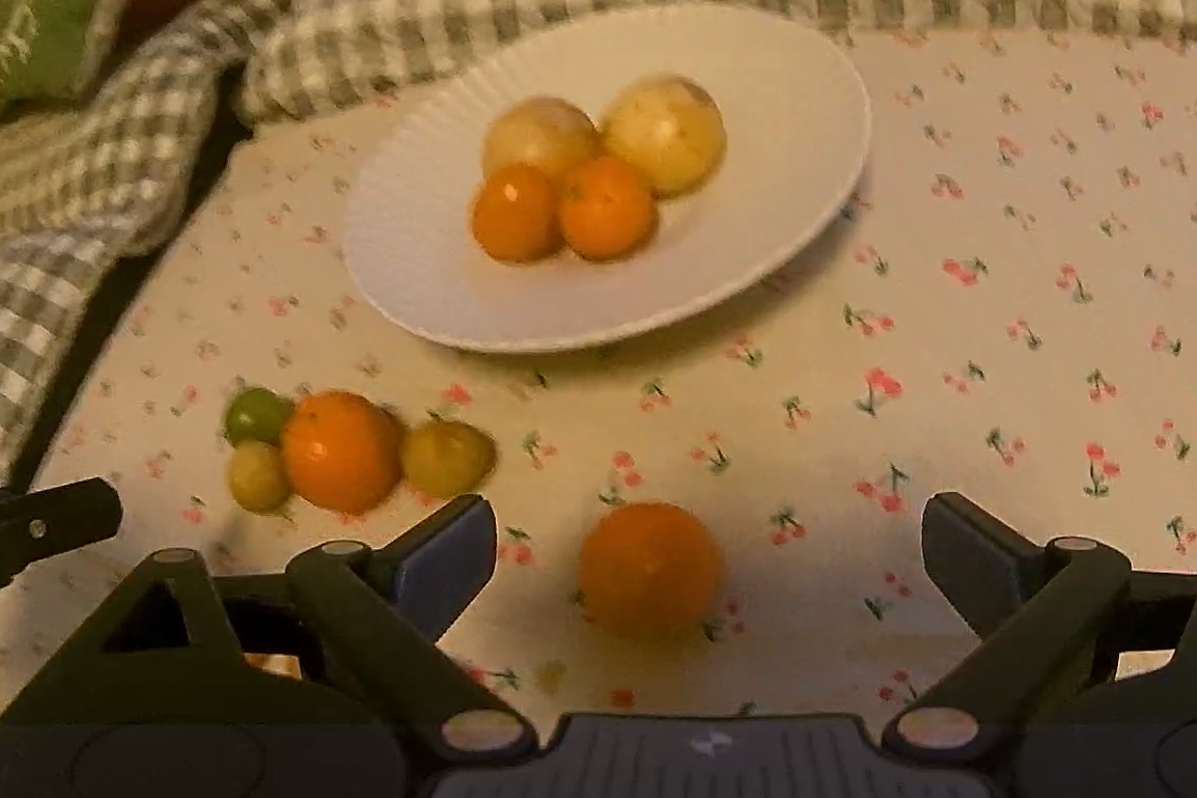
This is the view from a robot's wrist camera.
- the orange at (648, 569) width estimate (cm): 3.8
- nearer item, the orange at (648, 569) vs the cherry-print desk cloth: orange
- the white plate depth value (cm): 30.6
